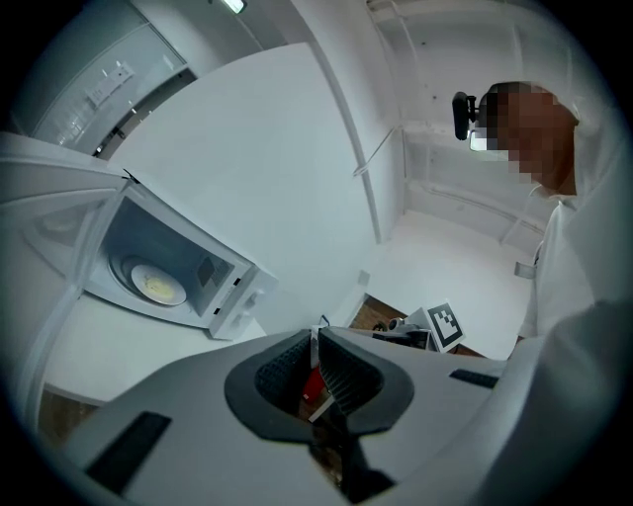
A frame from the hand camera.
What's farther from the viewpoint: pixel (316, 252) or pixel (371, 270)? pixel (371, 270)
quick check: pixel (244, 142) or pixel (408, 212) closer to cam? pixel (244, 142)
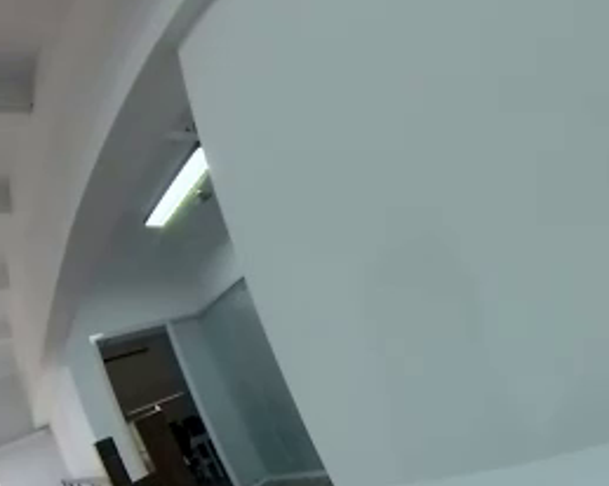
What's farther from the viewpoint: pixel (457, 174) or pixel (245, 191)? pixel (245, 191)
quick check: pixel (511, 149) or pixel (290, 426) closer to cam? pixel (511, 149)
